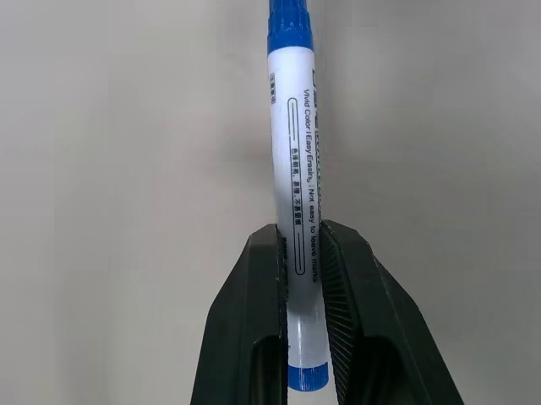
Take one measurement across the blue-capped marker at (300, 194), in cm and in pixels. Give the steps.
Actual span ≈ 1.1 cm
Edges: (276, 196), (319, 194)
Span in the image = √((319 - 276)² + (196 - 194)²) = 43 px
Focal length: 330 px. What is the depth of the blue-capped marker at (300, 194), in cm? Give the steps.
Distance from the camera = focal length × actual span / span in the image = 330 × 1.1 / 43 = 8.4 cm
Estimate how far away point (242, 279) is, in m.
0.069
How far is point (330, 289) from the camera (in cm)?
7.8
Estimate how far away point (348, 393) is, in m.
0.066
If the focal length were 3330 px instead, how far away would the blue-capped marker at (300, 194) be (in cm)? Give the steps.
Distance from the camera = focal length × actual span / span in the image = 3330 × 1.1 / 43 = 85.2 cm
